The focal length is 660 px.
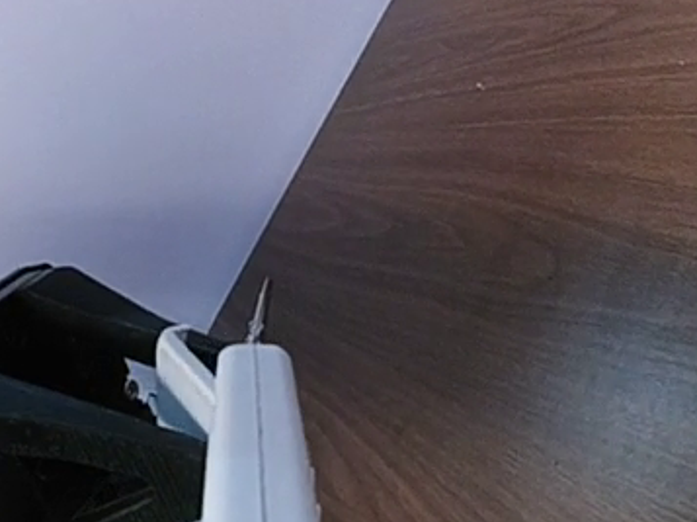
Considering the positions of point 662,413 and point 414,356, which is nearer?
point 662,413

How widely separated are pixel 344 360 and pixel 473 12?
35.1 cm

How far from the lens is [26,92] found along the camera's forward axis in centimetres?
66.1

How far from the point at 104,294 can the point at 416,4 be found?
64.1cm

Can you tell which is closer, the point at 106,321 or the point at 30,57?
the point at 106,321

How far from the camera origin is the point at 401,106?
625 mm

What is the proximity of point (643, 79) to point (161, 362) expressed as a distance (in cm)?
35.2

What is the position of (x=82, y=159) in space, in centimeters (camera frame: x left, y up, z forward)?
(29.7, 11.7, 70.0)

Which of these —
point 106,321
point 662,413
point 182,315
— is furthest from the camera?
point 182,315

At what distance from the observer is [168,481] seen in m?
0.124

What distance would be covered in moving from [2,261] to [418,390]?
19.96 inches

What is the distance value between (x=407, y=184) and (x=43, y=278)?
0.402m

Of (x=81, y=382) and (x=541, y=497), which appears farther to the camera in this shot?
(x=541, y=497)

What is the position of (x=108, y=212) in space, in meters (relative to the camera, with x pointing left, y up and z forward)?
(0.273, 0.057, 0.720)

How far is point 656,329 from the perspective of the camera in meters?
0.296

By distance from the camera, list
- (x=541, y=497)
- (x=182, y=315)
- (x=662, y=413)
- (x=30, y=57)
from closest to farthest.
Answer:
(x=662, y=413)
(x=541, y=497)
(x=30, y=57)
(x=182, y=315)

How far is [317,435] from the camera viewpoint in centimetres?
47.3

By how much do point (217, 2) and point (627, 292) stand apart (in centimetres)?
61.7

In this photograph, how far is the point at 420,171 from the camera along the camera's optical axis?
54.3 cm

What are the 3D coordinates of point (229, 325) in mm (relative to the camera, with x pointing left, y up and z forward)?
(128, -69, 703)

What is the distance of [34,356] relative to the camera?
0.560 feet

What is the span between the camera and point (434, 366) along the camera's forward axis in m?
0.413

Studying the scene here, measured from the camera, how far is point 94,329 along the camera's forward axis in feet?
0.534
